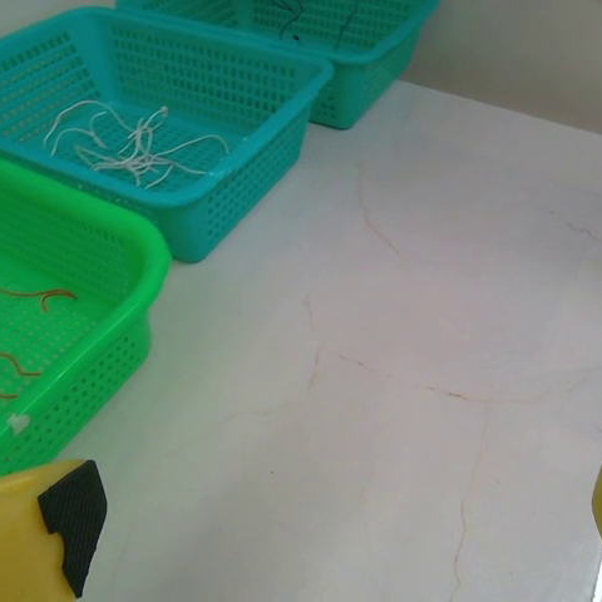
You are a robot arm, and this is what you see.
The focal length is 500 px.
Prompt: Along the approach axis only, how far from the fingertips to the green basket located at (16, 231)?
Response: 32.3 centimetres

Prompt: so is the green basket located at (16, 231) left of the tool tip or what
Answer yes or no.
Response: yes

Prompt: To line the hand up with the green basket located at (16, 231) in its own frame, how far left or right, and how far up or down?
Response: 27.4 centimetres to the left, 5.3 centimetres down

